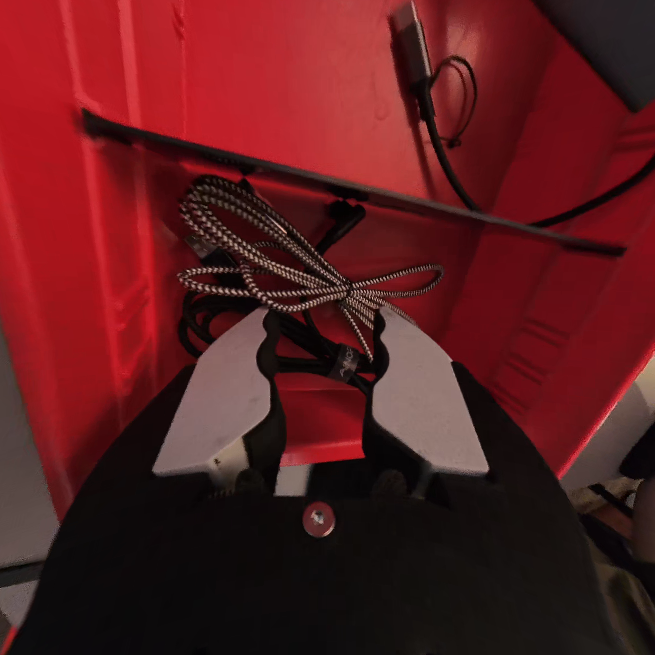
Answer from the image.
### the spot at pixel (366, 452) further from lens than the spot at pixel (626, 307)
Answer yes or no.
no

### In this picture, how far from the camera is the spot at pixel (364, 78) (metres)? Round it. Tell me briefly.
It's about 0.13 m away.

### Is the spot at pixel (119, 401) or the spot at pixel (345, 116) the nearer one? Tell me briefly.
I'd say the spot at pixel (119, 401).

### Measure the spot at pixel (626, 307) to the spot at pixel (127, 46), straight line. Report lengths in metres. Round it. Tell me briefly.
Looks like 0.21 m.

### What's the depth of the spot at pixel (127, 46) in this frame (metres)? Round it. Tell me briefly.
0.07 m or so.

